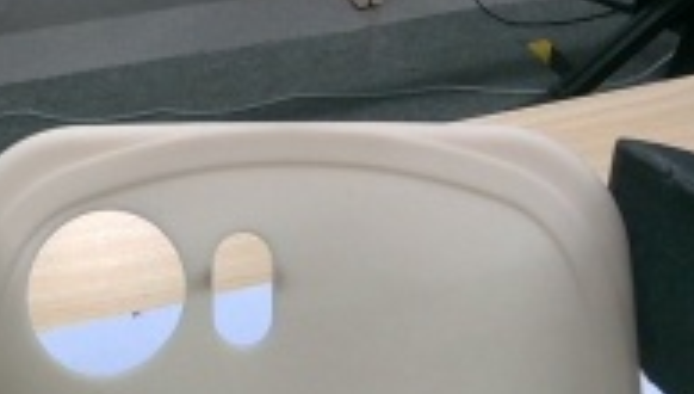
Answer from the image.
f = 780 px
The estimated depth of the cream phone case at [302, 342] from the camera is 9.0 cm.
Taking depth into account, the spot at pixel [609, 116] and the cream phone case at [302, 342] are 42.0 cm apart.
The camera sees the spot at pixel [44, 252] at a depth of 36.5 cm.
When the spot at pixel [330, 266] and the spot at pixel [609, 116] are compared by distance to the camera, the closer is the spot at pixel [330, 266].
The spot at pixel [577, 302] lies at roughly 9.4 cm from the camera.
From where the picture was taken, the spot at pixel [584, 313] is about 9.5 cm away.
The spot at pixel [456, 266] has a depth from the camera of 9.2 cm.
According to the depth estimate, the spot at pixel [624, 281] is 9.7 cm from the camera.
